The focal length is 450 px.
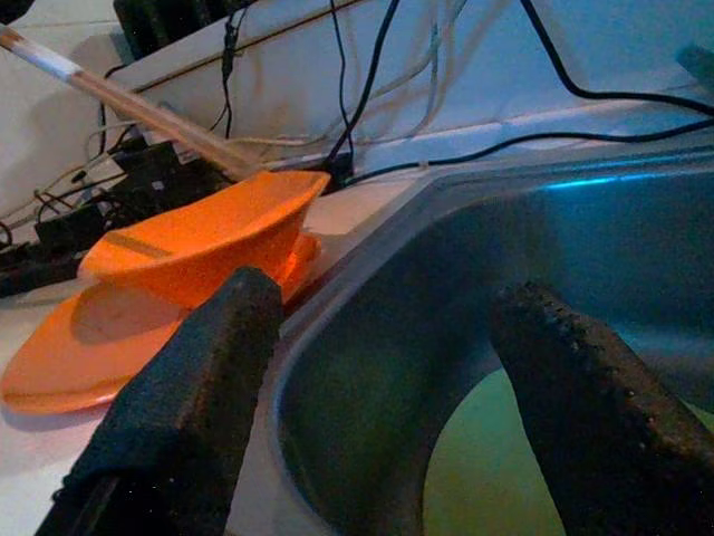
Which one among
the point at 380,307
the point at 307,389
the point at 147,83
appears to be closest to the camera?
the point at 307,389

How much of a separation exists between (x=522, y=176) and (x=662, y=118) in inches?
5.07

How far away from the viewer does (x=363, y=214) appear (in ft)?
1.50

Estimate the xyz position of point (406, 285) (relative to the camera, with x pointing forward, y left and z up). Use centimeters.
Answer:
(36.4, -3.9, -1.9)

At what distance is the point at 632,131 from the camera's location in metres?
0.41

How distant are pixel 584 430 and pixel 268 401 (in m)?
0.18

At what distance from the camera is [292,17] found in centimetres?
52.9

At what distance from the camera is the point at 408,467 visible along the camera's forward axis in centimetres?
34.4

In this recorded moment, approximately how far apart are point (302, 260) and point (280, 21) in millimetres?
363

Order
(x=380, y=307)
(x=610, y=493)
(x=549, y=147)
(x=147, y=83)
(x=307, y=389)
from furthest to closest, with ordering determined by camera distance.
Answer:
(x=147, y=83), (x=549, y=147), (x=380, y=307), (x=307, y=389), (x=610, y=493)

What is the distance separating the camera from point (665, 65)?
15.08 inches

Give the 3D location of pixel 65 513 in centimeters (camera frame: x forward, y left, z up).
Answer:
(5.2, 3.5, -3.0)

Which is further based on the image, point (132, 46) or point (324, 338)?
point (132, 46)

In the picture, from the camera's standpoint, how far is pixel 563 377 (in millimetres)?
75

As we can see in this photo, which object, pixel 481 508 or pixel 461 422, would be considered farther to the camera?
pixel 461 422

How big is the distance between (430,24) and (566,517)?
0.49 m

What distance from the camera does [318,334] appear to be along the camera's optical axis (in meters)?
0.28

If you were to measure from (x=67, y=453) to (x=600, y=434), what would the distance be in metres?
0.26

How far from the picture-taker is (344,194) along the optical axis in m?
0.54

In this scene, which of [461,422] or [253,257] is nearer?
[253,257]

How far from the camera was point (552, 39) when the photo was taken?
1.395 ft

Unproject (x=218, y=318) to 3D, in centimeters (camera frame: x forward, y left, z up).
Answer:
(7.6, 2.4, -1.0)

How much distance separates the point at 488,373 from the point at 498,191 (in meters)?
0.17
